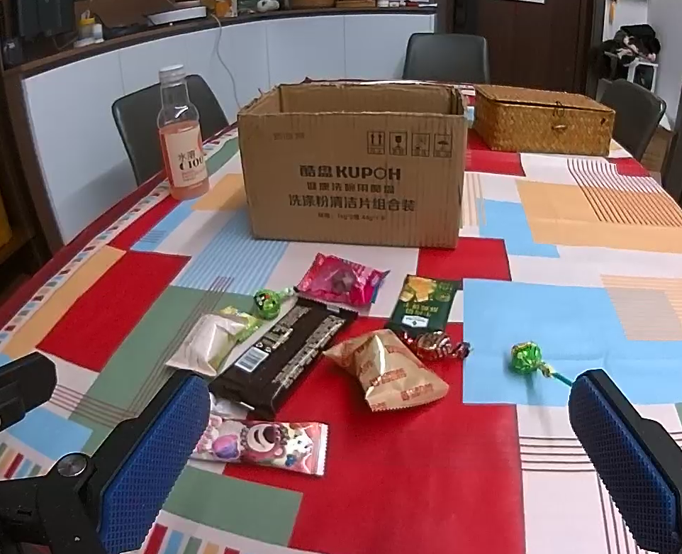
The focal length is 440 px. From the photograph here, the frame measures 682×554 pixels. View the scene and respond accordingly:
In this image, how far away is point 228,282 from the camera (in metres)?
0.438

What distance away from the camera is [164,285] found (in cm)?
43.8

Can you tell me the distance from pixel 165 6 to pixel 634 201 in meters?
2.191

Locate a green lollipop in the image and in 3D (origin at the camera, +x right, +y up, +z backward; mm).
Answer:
(529,359), at (138, -63, -301)

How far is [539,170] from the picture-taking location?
63.8 centimetres

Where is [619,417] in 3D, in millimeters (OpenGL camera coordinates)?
(61, -33, -80)

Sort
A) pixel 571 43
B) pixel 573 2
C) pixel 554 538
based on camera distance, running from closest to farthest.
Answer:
pixel 554 538 < pixel 573 2 < pixel 571 43

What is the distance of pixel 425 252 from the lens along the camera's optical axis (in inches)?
18.12

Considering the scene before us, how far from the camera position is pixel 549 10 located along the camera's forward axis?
2015mm

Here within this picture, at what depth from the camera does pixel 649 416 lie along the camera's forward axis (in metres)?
0.255

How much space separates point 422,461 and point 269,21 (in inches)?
91.61

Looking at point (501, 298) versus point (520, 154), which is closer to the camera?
point (501, 298)

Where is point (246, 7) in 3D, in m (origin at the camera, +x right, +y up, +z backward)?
(-0.575, 1.491, -2.087)

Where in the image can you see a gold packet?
(395, 369)

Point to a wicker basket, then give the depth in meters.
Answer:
[542, 118], 0.674 meters

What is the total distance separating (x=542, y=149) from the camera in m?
0.707

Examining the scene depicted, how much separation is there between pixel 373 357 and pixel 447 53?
1829 mm

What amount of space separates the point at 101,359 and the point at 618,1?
2.736 metres

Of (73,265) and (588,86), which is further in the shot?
(588,86)

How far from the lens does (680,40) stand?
1.384m
